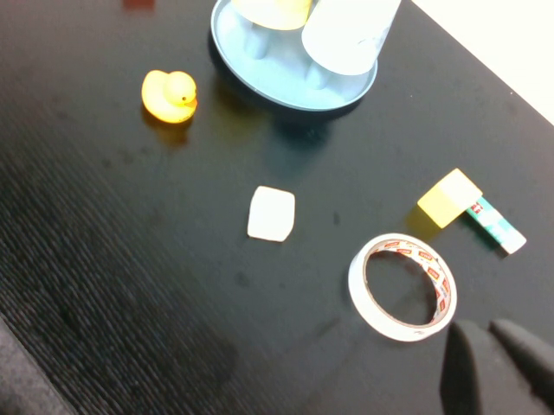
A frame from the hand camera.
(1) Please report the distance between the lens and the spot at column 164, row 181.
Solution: approximately 18.3 inches
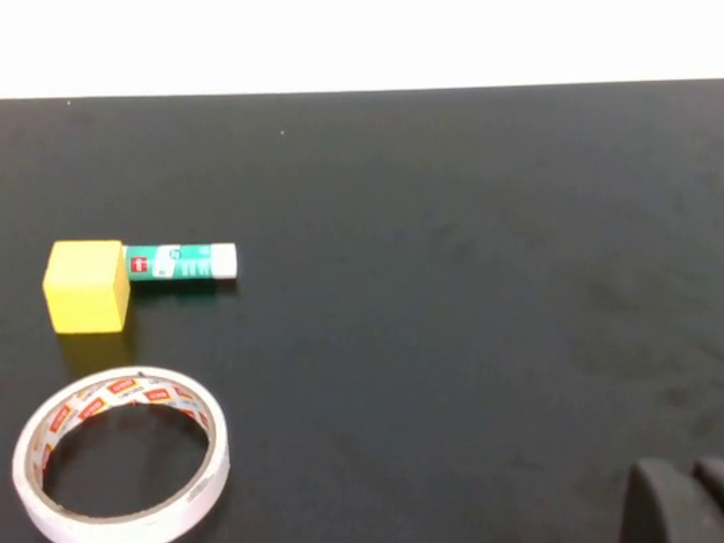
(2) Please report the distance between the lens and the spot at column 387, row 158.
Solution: approximately 23.8 inches
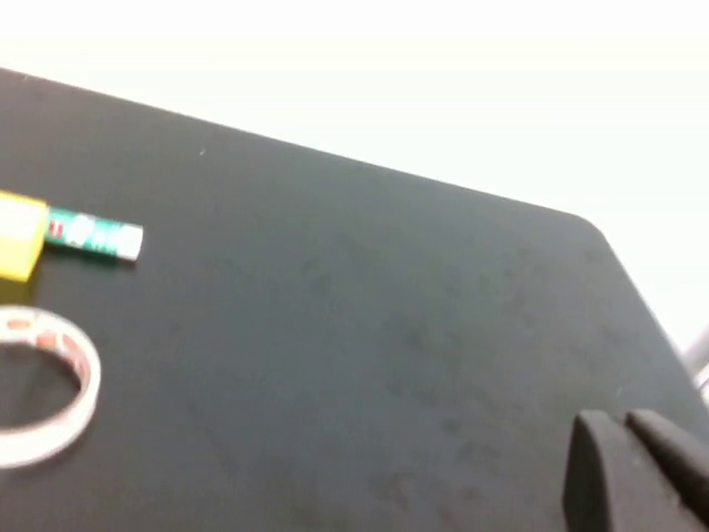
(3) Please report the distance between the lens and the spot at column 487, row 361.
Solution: approximately 21.2 inches
